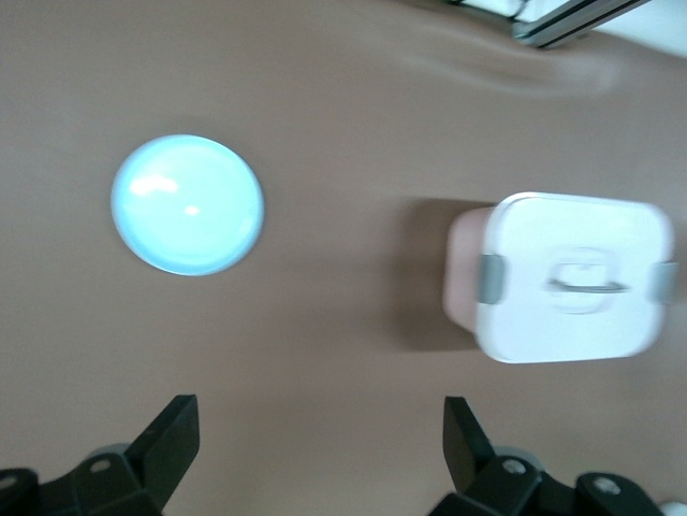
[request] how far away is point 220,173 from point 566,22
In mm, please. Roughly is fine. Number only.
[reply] 558
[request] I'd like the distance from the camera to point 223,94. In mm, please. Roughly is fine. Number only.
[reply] 569
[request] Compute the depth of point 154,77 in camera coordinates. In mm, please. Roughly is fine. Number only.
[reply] 542
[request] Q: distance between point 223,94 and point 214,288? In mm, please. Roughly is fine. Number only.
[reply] 270
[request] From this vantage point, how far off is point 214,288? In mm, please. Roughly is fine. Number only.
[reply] 593
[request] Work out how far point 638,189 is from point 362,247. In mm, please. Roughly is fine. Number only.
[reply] 583
